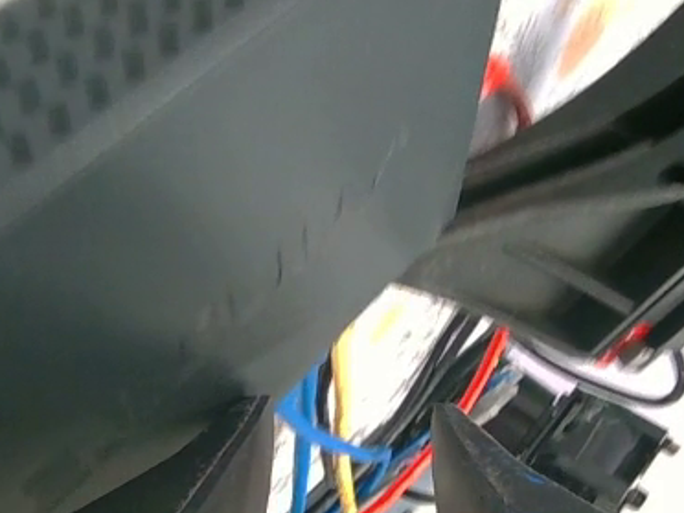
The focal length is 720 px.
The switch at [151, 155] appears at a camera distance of 79 millimeters.
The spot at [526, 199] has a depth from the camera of 191 millimeters.
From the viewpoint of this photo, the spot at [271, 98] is 90 millimeters away.
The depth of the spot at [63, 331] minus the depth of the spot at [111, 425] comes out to -21 millimeters.
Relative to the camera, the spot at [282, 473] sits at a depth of 296 millimeters.
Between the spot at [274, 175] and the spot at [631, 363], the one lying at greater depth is the spot at [631, 363].
